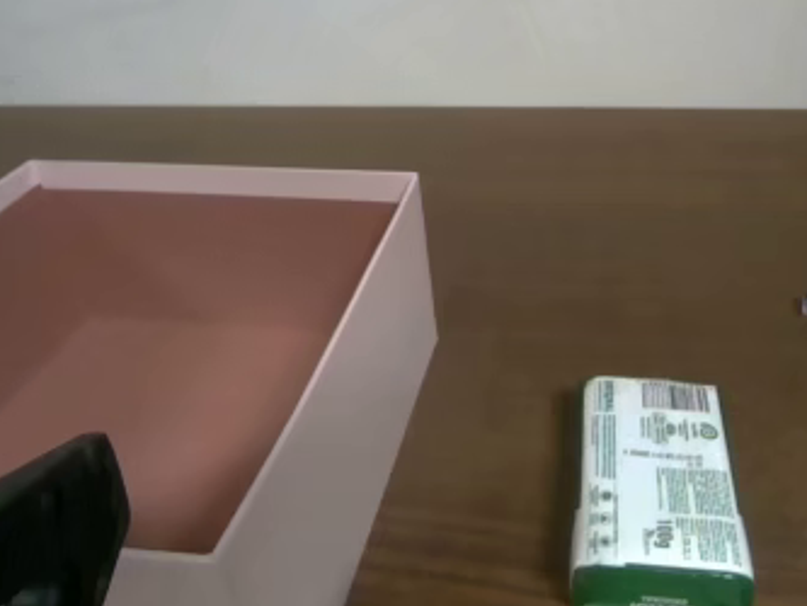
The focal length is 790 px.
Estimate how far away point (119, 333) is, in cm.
40.3
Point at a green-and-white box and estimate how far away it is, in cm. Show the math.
Location: (660, 495)
Edges: (578, 492), (738, 504)
Size in the image = √((738 - 578)² + (504 - 492)²) = 160 px
True size ≈ 5.3 cm
Depth = focal length · true size / size in the image = 790 · 5.3 / 160 = 26.2 cm
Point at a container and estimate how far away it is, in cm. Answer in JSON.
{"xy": [338, 461], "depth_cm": 25.4}
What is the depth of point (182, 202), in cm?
36.2
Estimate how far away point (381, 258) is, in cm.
29.3
